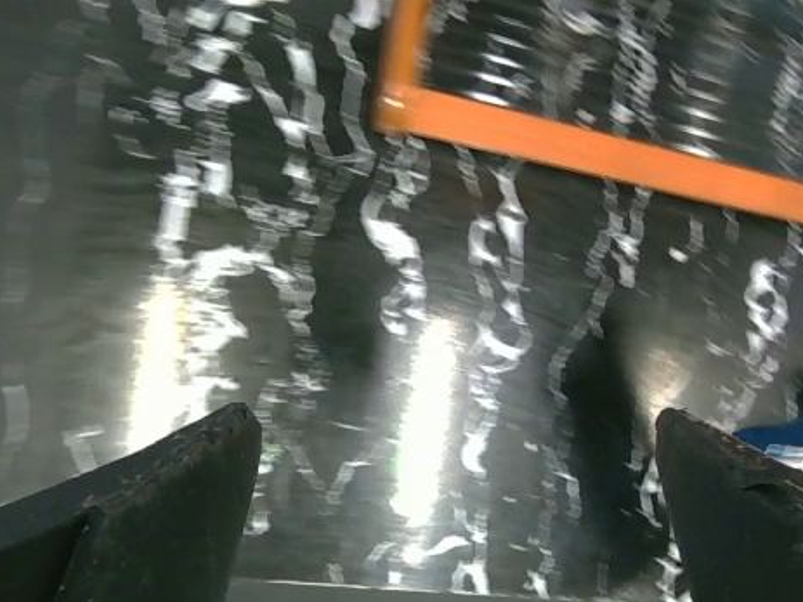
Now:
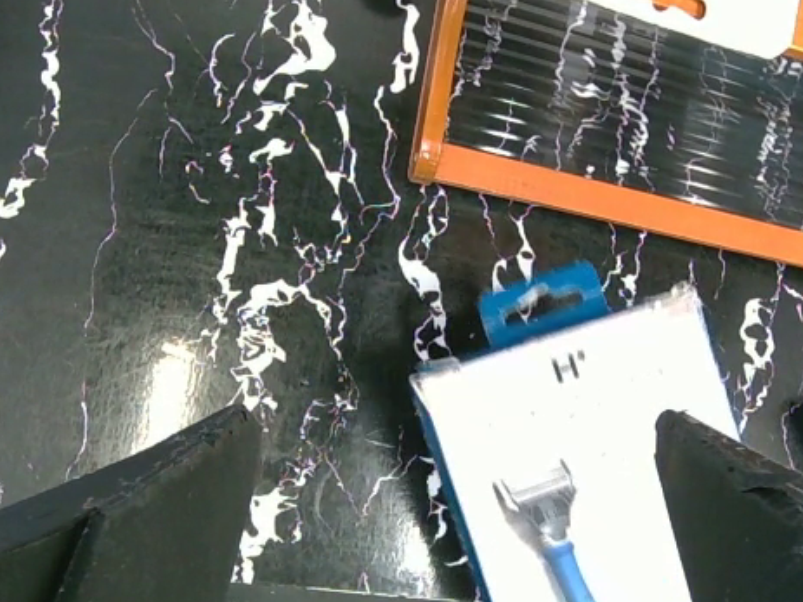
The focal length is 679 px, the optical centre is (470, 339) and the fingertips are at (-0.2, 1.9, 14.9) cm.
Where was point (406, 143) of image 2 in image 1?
[372, 85]
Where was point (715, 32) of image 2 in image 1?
out of view
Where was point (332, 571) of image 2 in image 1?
[297, 563]
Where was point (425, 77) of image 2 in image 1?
[396, 8]
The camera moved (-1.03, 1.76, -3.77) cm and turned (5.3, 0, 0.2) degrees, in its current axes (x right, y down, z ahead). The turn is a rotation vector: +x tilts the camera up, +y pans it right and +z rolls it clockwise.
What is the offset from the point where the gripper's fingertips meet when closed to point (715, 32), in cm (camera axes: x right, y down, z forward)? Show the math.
Match in image 1: out of view, so can't triangulate
Depth by eye ≈ 24.0 cm
Right of the camera ≈ 8.7 cm
Down from the camera ≈ -11.0 cm
Offset = (right, down, depth) − fingertips = (8.7, -11.0, 24.0) − (-0.2, 1.9, 14.9) = (8.9, -12.9, 9.1) cm
Is that point where the fingertips would close? no
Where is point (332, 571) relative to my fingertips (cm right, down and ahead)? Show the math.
Match in image 1: (297, 563)
Lens distortion: small
Corrected for the turn = (297, 563) rotated by (-5.3, 0, -0.2) degrees = (292, 636)
Disparity in y = 636 − 571 = 65 px
Pixels from centre = 636 − 339 = 297 px
Depth = (focal length × move down − pixels from centre × move ahead) ÷ disparity = (679 × 1.76 − 297 × (-3.77)) ÷ 65 = (1195.04 − (-1119.69)) ÷ 65 = 2314.73 ÷ 65 = 35.6 cm
Right of the camera = (x − centre x) × depth ÷ focal length = (332 − 470) × 35.6 ÷ 679 = -7.2 cm
Down from the camera = (y − centre y) × depth ÷ focal length = (571 − 339) × 35.6 ÷ 679 = 12.2 cm
Offset = (right, down, depth) − fingertips = (-7.2, 12.2, 35.6) − (-0.2, 1.9, 14.9) = (-7.0, 10.3, 20.7) cm
Is that point where the fingertips would close? no
